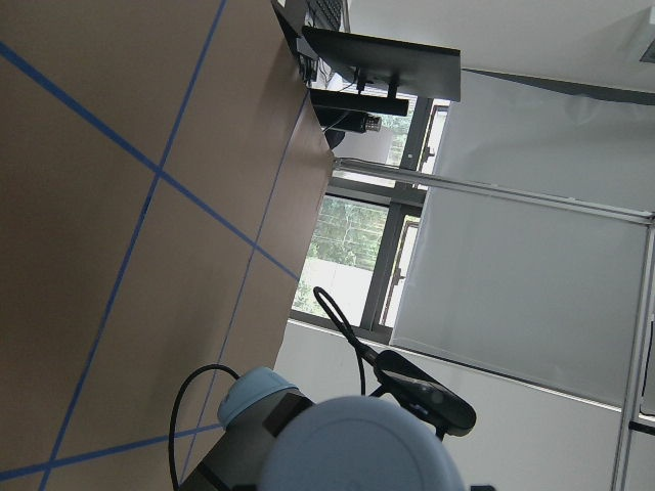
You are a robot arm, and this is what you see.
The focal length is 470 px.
camera depth of the spot at pixel column 234, row 17: 76 centimetres.
est. distance the spot at pixel column 37, row 20 to the spot at pixel column 234, row 17: 38 centimetres.
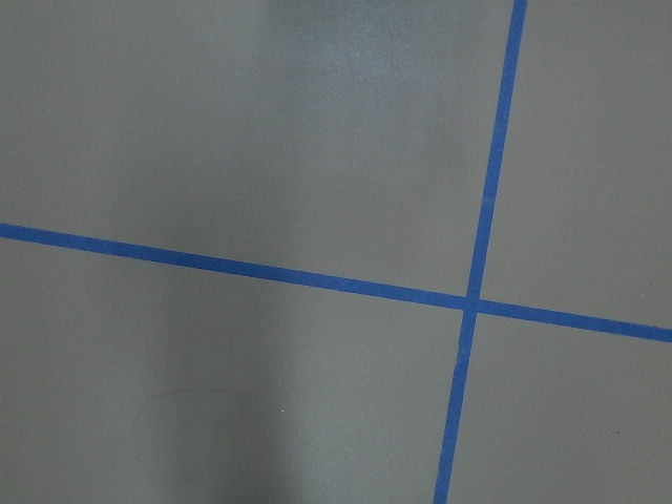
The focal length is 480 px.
camera depth of the spot at pixel column 179, row 47: 35 centimetres.
est. distance the spot at pixel column 240, row 135 to the spot at pixel column 376, row 237: 12 centimetres.
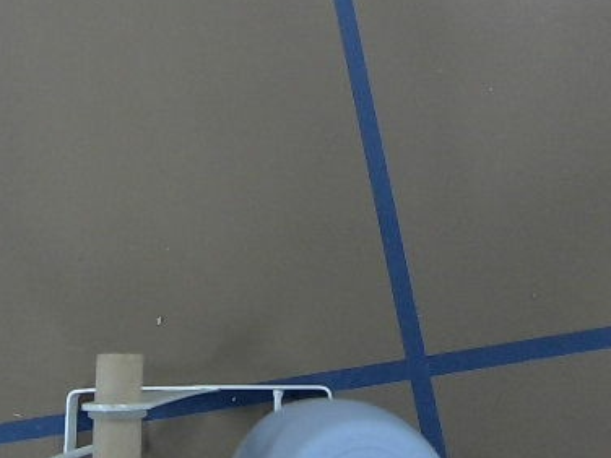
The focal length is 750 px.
camera depth of the spot at pixel column 106, row 120: 41 centimetres.
est. distance the spot at pixel column 338, row 4 to the spot at pixel column 208, row 338: 20 centimetres.
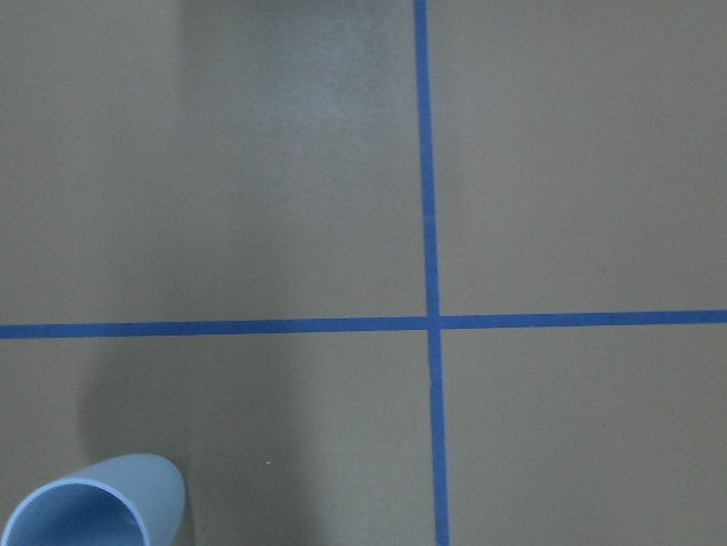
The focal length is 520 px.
camera depth of the spot at pixel column 586, row 349: 40 centimetres.
est. distance the spot at pixel column 327, row 428 to the spot at pixel column 586, row 349: 20 centimetres.
